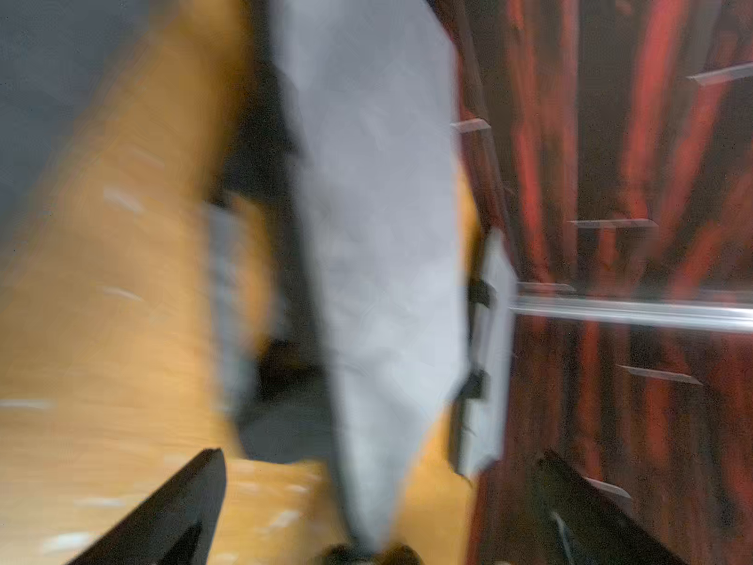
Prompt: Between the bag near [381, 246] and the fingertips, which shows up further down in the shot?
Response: In the shot, the fingertips appear further down.

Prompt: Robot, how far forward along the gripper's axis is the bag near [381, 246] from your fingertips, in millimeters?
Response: 161 millimeters more.

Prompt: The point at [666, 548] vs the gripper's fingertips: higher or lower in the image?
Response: The point at [666, 548] is lower in the image.

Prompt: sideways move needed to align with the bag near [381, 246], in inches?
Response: Around 0.5 inches right.

